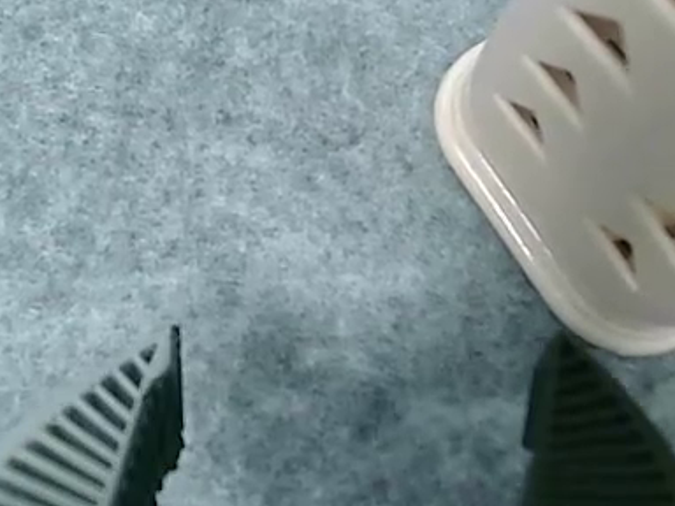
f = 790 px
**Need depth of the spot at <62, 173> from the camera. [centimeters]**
14.2 centimeters

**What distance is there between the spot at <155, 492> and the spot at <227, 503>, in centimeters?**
3.4 centimeters

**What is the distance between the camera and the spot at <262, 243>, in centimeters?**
14.4 centimeters

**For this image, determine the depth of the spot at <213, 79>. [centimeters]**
14.8 centimeters

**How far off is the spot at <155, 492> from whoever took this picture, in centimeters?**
10.5 centimeters

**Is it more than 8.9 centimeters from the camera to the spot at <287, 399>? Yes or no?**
Yes

